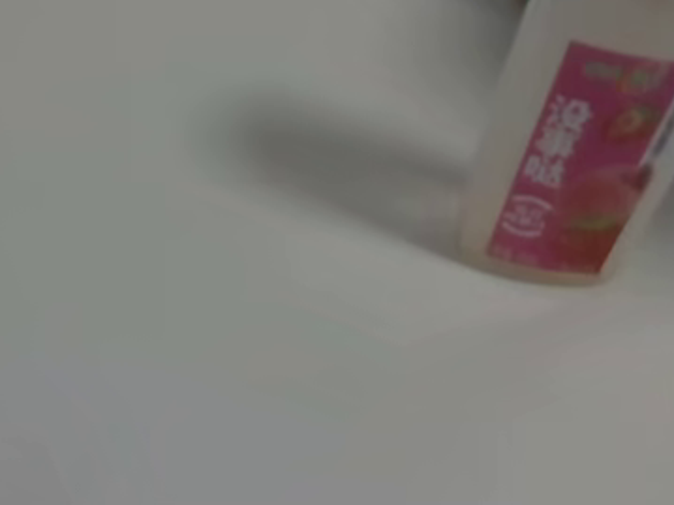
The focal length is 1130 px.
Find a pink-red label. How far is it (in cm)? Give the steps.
Position in the image: (588, 160)
Opposite edges: (532, 136), (647, 183)
Size in the image = sqrt((647 - 532)^2 + (183 - 136)^2) = 124 px
True size: about 3.8 cm
Distance = focal length * true size / size in the image = 1130 * 3.8 / 124 = 34.6 cm
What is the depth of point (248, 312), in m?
0.382
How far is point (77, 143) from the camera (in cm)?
43.0
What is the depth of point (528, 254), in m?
0.386
